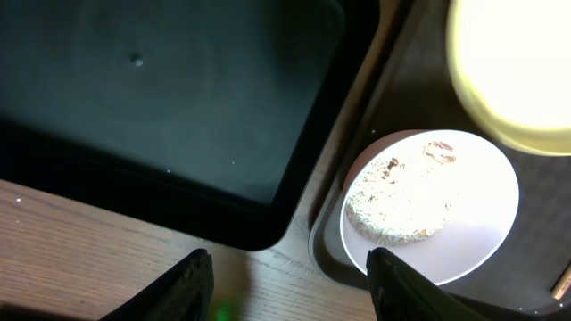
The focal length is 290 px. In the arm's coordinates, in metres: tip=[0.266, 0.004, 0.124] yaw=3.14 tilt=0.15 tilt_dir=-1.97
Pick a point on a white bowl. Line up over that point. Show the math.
White bowl: at (444, 257)
Going straight down, the gripper lands at: (276, 149)
Offset right in the image ≈ 0.122 m
Offset up in the image ≈ -0.070 m
Image right, in the arm's axes = (cos(yaw), sin(yaw)) = (cos(3.14), sin(3.14)) = (-1.000, 0.002)
Image up, in the arm's axes = (-sin(yaw), cos(yaw)) = (-0.002, -1.000)
Move = offset right × image right + offset up × image up = 0.122 × (-1.000, 0.002) + (-0.070) × (-0.002, -1.000) = (-0.122, 0.070) m
New position = tip + move = (0.266, 0.004) + (-0.122, 0.070) = (0.144, 0.074) m
Length of the move = √((-0.122)² + 0.070²) = 0.141 m
Already lined up (within 0.02 m)? 0.141 ≥ 0.02, so no
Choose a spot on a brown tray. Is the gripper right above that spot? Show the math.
Brown tray: at (413, 103)
Going straight down, the gripper lands at: (276, 149)
Offset right in the image ≈ 0.102 m
Offset up in the image ≈ 0.035 m
Image right, in the arm's axes = (cos(yaw), sin(yaw)) = (cos(3.14), sin(3.14)) = (-1.000, 0.002)
Image up, in the arm's axes = (-sin(yaw), cos(yaw)) = (-0.002, -1.000)
Move = offset right × image right + offset up × image up = 0.102 × (-1.000, 0.002) + 0.035 × (-0.002, -1.000) = (-0.102, -0.035) m
New position = tip + move = (0.266, 0.004) + (-0.102, -0.035) = (0.164, -0.031) m
Length of the move = √((-0.102)² + (-0.035)²) = 0.108 m
Lined up (within 0.02 m)? 0.108 ≥ 0.02, so no
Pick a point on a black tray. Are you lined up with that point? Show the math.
Black tray: at (173, 96)
Going straight down, the gripper lands at: (276, 149)
Offset right in the image ≈ -0.073 m
Offset up in the image ≈ 0.040 m
Image right, in the arm's axes = (cos(yaw), sin(yaw)) = (cos(3.14), sin(3.14)) = (-1.000, 0.002)
Image up, in the arm's axes = (-sin(yaw), cos(yaw)) = (-0.002, -1.000)
Move = offset right × image right + offset up × image up = -0.073 × (-1.000, 0.002) + 0.040 × (-0.002, -1.000) = (0.073, -0.040) m
New position = tip + move = (0.266, 0.004) + (0.073, -0.040) = (0.339, -0.036) m
Length of the move = √(0.073² + (-0.040)²) = 0.083 m
Lined up (within 0.02 m)? 0.083 ≥ 0.02, so no
